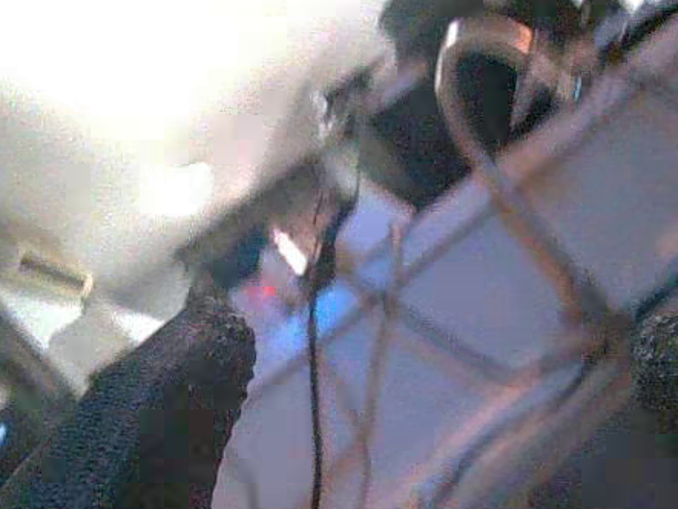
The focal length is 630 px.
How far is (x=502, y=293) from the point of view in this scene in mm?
601

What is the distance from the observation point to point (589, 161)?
0.640 metres

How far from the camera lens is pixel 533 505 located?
0.471m

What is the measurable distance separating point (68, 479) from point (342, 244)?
532mm

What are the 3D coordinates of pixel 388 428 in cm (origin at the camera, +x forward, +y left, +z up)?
(58.3, -4.7, -16.6)

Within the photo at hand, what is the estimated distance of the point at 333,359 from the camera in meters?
0.584

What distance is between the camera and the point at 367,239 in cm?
58.6

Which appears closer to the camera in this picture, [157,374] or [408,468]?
[157,374]

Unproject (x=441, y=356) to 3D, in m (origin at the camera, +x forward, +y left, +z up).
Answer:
(0.592, -0.098, -0.099)

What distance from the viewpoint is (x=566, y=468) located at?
1.614ft

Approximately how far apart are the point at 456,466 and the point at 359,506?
0.099 metres

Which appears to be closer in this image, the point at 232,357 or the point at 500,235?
the point at 232,357

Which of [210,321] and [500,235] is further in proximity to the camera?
[500,235]

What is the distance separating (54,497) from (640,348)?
8.7cm

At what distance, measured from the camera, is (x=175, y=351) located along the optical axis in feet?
0.270

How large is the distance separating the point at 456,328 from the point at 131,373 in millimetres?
538

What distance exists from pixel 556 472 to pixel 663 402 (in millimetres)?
448

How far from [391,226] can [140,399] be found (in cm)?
51.6

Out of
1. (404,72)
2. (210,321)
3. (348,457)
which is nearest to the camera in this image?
(210,321)

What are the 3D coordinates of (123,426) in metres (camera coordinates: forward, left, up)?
(0.070, 0.024, -0.019)

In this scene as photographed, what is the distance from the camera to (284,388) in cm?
57.6

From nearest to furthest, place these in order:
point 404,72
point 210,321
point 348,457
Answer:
point 210,321, point 348,457, point 404,72

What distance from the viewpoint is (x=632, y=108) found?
2.126ft
